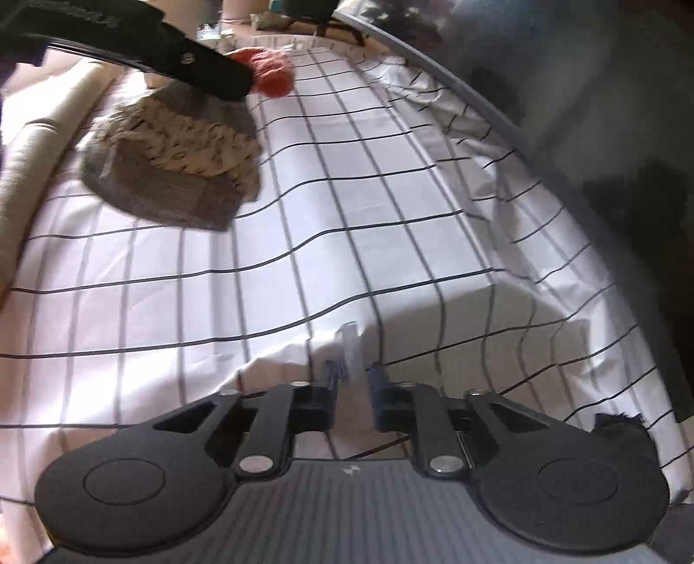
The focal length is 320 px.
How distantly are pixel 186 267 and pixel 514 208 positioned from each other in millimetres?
309

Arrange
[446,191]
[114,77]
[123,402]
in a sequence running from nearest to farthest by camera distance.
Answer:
[123,402] < [446,191] < [114,77]

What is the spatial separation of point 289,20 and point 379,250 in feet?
2.22

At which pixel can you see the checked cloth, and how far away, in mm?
(347,217), 207 mm

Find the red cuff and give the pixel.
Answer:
(273,72)

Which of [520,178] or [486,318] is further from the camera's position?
[520,178]

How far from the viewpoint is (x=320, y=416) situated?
89 mm

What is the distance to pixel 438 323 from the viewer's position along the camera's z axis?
0.19 m

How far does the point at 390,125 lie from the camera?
0.889ft

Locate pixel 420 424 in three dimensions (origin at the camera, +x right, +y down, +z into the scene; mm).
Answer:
(17, 31, 72)

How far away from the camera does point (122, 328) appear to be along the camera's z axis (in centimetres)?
16.1

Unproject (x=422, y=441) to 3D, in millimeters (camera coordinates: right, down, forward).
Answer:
(16, 32, 65)

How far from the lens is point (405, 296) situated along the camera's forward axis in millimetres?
181

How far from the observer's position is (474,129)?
1.051 feet

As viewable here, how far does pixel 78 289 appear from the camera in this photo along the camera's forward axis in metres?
0.16

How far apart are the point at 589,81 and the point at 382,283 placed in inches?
7.32

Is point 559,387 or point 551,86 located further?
point 559,387

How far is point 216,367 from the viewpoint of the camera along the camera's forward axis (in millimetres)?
163

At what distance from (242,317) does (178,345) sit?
0.04 meters
